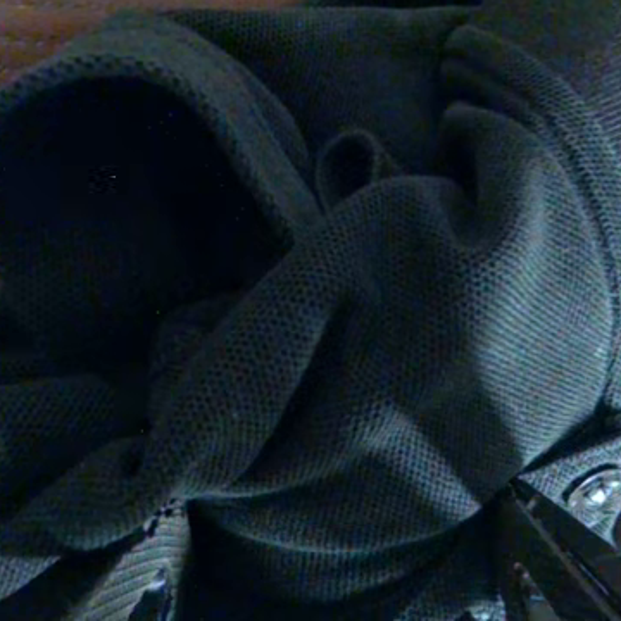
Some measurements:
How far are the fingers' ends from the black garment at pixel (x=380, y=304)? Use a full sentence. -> Distance from the claw tips to the black garment at pixel (x=380, y=304) is estimated at 4.0 centimeters.
